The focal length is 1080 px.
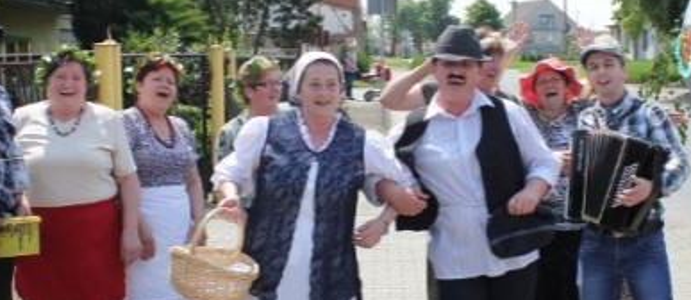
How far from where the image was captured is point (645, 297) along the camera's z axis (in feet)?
15.5

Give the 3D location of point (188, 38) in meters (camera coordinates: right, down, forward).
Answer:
(-3.46, -2.46, 23.87)

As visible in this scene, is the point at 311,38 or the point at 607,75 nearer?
the point at 607,75

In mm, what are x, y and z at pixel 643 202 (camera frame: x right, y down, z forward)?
(1249, 221, 4535)

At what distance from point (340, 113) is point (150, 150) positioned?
151 centimetres

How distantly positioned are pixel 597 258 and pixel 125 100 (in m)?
6.02

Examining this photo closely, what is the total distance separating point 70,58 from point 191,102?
8.32 meters

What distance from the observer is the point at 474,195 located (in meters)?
4.23

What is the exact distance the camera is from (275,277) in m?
3.96

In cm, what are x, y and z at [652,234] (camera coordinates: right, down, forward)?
(135, 37, 475)

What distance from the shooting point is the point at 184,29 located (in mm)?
24448

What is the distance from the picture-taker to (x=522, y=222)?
4183 mm

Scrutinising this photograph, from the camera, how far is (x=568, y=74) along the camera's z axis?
18.9 feet

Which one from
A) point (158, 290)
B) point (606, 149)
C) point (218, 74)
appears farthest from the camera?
point (218, 74)

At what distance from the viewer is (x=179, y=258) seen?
150 inches

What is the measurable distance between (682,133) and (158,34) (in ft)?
29.9

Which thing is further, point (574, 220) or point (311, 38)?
point (311, 38)

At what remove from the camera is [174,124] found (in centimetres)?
566

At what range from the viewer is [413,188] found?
416 cm

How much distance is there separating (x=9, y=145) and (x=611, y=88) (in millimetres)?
2696

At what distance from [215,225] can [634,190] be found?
294 inches

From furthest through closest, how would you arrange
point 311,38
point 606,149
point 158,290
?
point 311,38 → point 158,290 → point 606,149

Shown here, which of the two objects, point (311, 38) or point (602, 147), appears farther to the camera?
point (311, 38)
